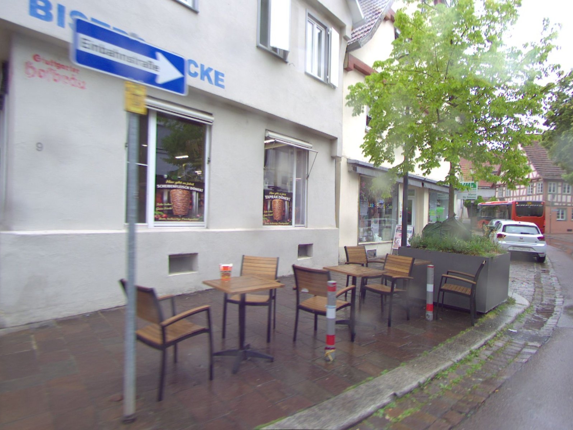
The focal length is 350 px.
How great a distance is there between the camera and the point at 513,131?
5050 mm

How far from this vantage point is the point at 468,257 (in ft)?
18.1

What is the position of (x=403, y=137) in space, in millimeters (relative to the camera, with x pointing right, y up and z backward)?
(2103, 1336, -6311)

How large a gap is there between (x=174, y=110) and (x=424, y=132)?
5.01m

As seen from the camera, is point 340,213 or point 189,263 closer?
point 189,263

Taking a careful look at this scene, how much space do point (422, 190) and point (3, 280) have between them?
14332 mm

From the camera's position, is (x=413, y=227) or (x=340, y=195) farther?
(x=413, y=227)

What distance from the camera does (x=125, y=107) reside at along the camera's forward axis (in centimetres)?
247

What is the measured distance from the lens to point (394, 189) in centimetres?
1337

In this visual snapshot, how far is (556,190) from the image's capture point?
3605 centimetres

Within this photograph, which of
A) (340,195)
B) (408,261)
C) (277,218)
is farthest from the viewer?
(340,195)

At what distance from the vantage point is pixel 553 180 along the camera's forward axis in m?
36.2

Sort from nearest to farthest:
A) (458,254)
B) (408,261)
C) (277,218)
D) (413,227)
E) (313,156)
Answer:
1. (408,261)
2. (458,254)
3. (277,218)
4. (313,156)
5. (413,227)

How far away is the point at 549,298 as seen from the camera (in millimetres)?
6877

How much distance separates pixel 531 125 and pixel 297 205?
494 centimetres

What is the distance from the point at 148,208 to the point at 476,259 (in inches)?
208

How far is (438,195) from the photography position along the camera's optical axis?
701 inches

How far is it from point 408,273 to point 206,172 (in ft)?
12.9

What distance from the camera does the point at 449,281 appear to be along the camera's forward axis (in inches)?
219

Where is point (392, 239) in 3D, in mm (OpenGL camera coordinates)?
(3918, -853, -12910)

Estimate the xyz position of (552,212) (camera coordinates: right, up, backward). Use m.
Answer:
(27.78, 0.26, -36.09)

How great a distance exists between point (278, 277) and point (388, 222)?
9.03 meters

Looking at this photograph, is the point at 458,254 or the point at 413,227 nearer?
the point at 458,254
